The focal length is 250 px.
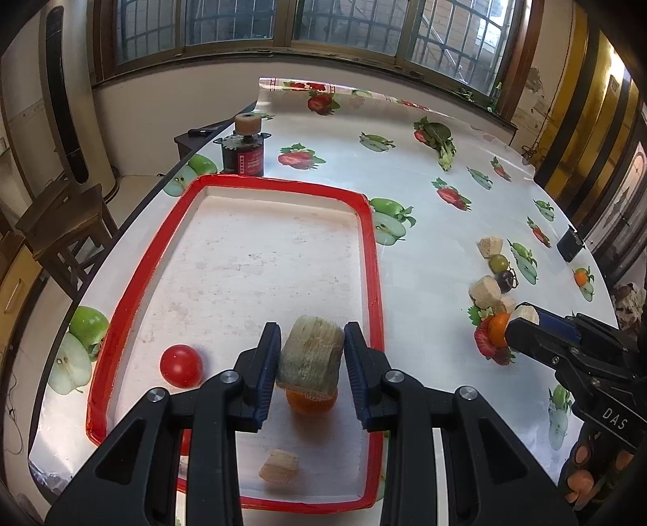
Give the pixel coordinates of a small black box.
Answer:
(570, 243)

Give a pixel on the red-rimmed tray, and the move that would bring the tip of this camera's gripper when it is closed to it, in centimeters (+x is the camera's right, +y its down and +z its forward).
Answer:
(373, 259), offset (5.8, -4.0, 9.1)

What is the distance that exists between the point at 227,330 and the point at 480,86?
1.778m

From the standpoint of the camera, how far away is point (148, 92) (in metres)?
1.034

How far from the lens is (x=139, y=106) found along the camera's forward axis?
1097 mm

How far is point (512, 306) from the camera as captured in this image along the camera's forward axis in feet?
0.698

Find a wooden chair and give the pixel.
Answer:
[60,230]

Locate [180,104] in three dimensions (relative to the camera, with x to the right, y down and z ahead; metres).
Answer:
(-0.796, -0.980, 1.131)

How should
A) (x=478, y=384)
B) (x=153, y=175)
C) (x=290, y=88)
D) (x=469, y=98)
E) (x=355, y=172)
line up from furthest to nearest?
(x=153, y=175), (x=469, y=98), (x=290, y=88), (x=355, y=172), (x=478, y=384)

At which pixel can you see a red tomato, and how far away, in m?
[181, 365], 0.141 m

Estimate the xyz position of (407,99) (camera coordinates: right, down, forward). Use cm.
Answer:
(50.4, -86.8, 102.4)

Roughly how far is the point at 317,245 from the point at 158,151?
176.2 centimetres

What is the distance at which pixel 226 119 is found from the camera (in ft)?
4.020

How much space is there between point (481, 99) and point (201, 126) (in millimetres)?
1677

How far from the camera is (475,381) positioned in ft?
0.592

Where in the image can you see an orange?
[311, 402]

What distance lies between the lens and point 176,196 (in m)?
0.267

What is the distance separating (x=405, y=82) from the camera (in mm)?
955

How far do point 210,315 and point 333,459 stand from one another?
0.150 metres

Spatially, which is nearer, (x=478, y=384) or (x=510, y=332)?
(x=510, y=332)

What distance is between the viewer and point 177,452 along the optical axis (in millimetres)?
56

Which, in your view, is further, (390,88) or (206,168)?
(390,88)

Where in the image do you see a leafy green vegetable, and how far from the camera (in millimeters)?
[440,139], 481 millimeters
